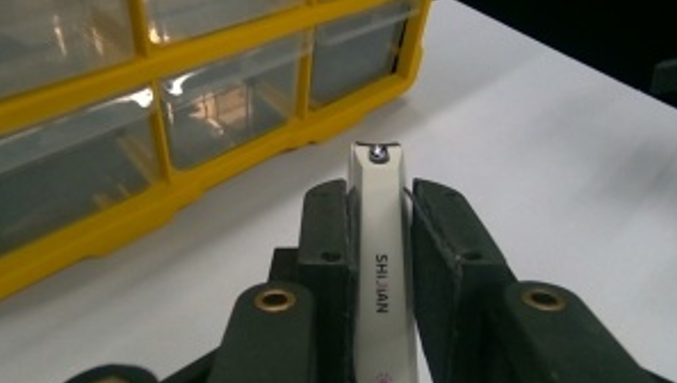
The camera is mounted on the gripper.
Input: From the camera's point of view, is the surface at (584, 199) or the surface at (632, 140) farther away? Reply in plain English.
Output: That would be the surface at (632, 140).
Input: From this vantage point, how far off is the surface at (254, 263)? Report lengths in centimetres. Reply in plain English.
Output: Maybe 32.8 centimetres.
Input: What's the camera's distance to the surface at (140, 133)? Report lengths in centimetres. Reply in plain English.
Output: It's 29.6 centimetres away.
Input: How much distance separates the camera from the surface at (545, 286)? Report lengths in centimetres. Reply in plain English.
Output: 7.3 centimetres, roughly.
